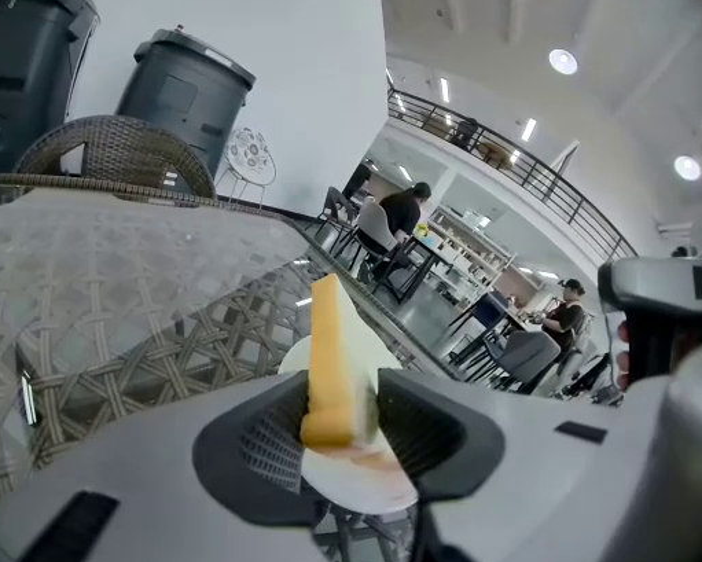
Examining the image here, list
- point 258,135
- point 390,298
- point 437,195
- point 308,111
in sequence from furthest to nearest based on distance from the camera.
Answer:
point 437,195 → point 390,298 → point 308,111 → point 258,135

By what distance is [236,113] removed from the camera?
0.768 m

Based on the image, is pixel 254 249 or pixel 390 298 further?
pixel 390 298

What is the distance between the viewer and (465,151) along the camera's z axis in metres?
3.562

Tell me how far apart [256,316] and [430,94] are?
8254mm

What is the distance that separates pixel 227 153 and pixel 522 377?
2.809 meters

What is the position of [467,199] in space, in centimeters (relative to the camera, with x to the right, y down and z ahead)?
(288.8, -196.3, 451.8)

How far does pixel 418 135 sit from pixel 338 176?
2.679 m

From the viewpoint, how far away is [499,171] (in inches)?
145.23

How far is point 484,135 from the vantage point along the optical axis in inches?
145.78

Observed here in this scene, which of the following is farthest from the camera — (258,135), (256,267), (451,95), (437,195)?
(451,95)

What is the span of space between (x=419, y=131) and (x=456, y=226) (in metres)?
2.320

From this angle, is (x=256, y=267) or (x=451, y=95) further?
(x=451, y=95)

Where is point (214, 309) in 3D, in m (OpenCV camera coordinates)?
(-0.122, 0.027, 0.165)

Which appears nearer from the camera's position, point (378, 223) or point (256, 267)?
point (256, 267)

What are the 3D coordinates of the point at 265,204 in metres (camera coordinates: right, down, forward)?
(-0.968, -0.875, 2.152)

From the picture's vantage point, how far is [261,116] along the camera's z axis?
1394mm

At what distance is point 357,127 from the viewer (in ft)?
7.700

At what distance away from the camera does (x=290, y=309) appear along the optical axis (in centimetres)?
23.2

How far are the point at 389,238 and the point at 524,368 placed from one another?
4.730 feet

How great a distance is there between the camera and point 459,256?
4.176 metres

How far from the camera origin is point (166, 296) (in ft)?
0.458

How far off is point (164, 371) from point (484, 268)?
16.319 ft
